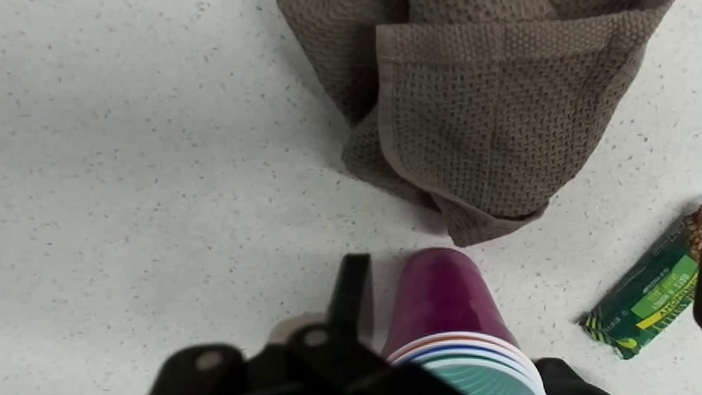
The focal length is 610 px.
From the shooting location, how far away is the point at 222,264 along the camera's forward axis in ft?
1.386

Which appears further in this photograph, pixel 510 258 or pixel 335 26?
pixel 510 258

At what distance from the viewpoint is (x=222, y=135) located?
386mm

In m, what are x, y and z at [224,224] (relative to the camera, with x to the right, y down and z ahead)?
(-0.082, 0.018, 0.410)

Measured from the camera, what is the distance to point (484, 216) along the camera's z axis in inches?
13.26

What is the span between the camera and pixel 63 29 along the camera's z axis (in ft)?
1.205

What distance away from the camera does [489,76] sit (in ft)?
0.964

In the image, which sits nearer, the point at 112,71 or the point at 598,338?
the point at 112,71

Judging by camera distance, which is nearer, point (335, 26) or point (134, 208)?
point (335, 26)

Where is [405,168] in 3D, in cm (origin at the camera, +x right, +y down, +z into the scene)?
(2.9, -1.5, 32.2)

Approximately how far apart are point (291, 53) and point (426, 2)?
0.111 m

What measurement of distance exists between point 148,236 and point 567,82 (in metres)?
0.282

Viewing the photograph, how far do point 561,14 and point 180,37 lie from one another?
0.707 ft

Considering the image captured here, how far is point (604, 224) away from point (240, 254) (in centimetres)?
24.6

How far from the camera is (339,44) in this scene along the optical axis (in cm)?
31.9

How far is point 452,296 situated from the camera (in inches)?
12.55

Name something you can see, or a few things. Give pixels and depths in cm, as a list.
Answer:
- crumpled brown towel (499, 106): 30.5 cm
- green-wrapped granola bar (655, 288): 38.1 cm

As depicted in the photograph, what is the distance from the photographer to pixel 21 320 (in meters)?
0.451
